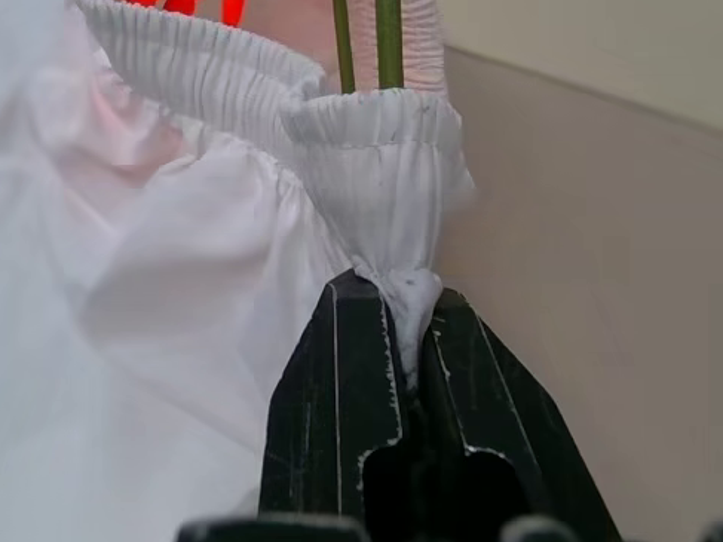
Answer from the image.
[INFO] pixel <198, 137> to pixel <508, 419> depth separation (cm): 8.2
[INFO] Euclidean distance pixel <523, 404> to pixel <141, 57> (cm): 10.1
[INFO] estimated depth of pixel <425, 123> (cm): 7.7
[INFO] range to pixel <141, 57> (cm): 11.8
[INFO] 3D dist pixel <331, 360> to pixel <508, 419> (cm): 2.0
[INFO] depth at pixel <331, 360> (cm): 6.7
